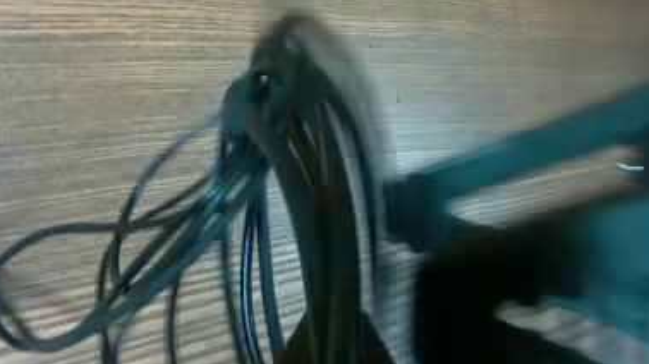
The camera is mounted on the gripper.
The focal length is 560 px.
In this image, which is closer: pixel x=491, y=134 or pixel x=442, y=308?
pixel x=442, y=308

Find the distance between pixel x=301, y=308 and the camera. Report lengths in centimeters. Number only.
33.4

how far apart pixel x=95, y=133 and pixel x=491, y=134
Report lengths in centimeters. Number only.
29.0

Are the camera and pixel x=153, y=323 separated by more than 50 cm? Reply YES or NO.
NO.

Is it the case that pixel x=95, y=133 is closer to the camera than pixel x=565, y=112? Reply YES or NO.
YES.

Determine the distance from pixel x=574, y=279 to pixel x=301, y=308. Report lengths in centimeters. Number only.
27.5

